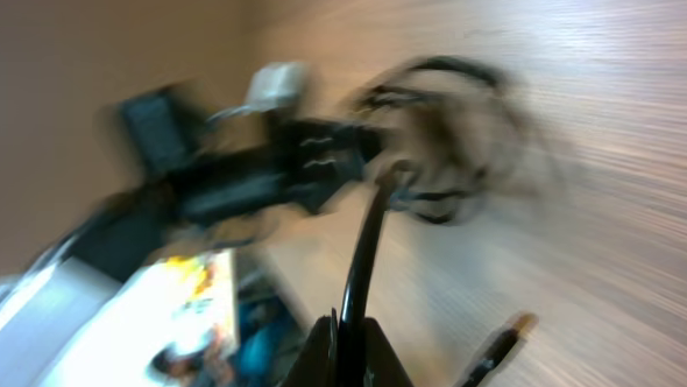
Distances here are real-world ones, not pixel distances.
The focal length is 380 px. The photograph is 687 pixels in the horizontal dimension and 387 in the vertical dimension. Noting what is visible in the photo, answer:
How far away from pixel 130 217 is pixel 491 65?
299mm

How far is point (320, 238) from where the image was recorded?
2.010ft

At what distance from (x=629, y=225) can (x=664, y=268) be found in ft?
0.089

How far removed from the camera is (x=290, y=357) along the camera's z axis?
261.3 centimetres

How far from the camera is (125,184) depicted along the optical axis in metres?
0.813

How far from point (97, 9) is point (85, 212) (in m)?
0.403

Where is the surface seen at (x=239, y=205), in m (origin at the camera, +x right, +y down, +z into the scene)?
(-0.086, 0.010, 0.314)

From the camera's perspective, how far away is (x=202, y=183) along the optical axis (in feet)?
1.044

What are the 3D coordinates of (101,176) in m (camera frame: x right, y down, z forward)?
(-0.504, -0.035, 0.790)

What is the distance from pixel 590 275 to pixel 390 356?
0.719 feet

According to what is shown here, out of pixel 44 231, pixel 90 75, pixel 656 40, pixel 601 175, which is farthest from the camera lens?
pixel 44 231

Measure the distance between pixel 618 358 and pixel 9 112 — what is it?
947 millimetres

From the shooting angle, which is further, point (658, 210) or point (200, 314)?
point (200, 314)

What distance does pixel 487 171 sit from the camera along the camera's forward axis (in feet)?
0.973

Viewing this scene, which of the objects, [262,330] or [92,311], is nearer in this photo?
[92,311]

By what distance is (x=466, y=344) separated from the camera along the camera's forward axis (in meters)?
0.339

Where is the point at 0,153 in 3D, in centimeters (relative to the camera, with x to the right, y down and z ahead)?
(-64.5, -7.6, 71.3)

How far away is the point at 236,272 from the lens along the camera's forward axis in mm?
2414

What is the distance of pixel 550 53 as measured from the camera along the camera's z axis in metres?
0.240

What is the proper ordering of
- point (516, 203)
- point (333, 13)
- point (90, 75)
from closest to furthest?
point (516, 203) < point (333, 13) < point (90, 75)

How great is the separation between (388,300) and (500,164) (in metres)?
0.231

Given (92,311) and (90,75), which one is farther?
(90,75)

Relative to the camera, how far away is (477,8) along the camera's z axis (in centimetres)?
28.6
